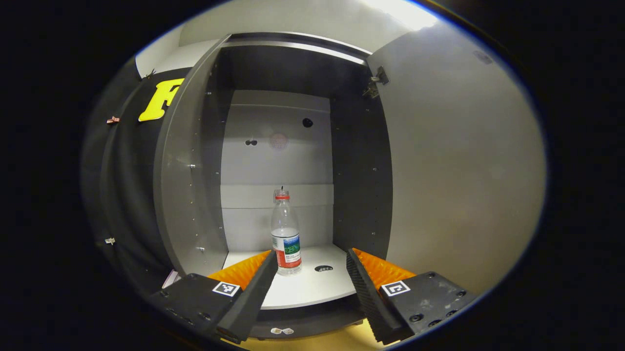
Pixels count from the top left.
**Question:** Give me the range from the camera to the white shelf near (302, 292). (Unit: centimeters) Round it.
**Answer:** Around 23 cm.

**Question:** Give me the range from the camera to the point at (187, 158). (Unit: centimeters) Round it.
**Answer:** Around 19 cm.

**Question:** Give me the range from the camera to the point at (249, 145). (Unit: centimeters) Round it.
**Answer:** Around 45 cm.

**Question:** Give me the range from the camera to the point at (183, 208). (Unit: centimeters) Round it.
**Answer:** Around 17 cm.

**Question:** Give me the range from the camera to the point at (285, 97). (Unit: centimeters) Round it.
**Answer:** Around 50 cm.

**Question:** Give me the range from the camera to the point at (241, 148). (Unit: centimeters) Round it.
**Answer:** Around 44 cm.

